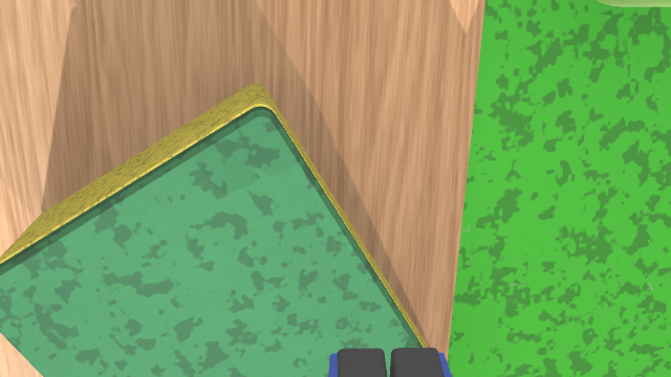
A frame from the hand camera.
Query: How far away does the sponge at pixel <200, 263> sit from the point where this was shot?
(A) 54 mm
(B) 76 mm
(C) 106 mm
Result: (C)
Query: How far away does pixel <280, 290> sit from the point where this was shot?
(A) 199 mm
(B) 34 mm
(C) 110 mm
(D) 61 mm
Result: (C)
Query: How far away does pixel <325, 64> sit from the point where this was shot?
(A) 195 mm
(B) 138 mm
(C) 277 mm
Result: (B)
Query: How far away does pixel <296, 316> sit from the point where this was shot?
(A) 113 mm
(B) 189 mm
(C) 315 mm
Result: (A)
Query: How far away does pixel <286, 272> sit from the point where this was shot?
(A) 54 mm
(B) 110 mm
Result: (B)
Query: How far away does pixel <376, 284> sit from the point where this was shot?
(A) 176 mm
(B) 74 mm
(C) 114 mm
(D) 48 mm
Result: (C)
